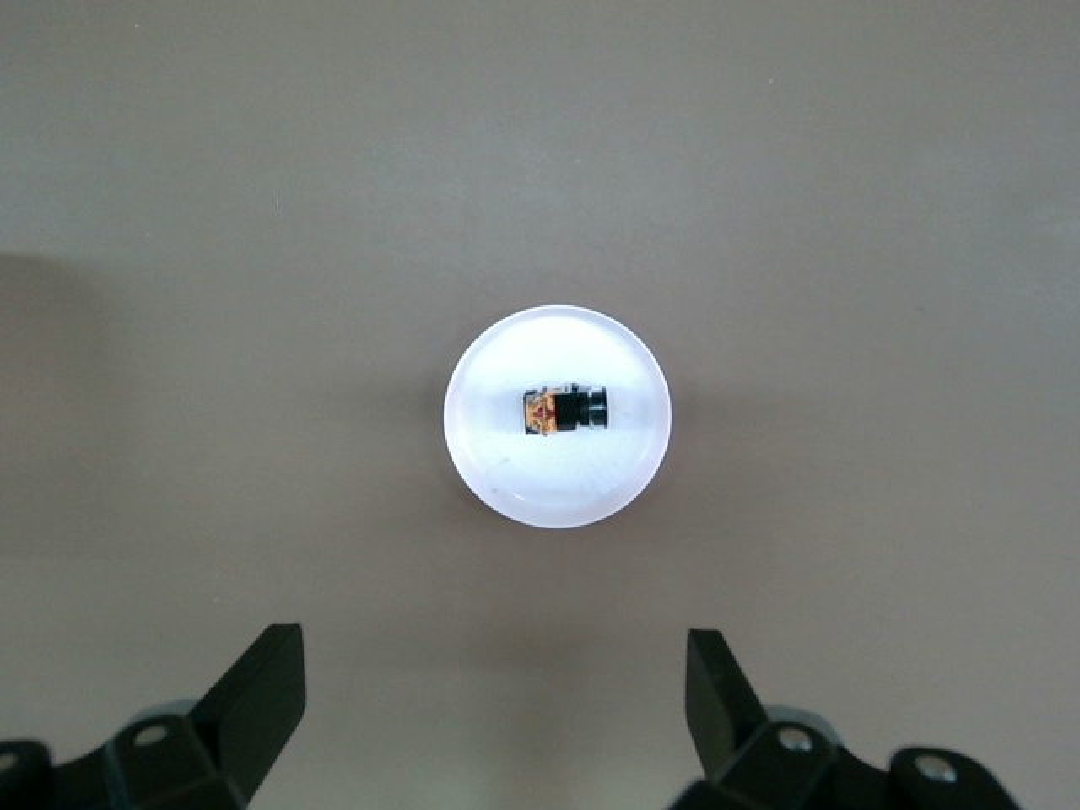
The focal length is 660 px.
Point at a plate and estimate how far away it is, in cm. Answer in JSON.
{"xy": [564, 480], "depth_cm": 55.8}
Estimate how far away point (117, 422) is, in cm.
54.4
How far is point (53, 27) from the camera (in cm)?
48.8
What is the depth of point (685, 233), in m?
0.52
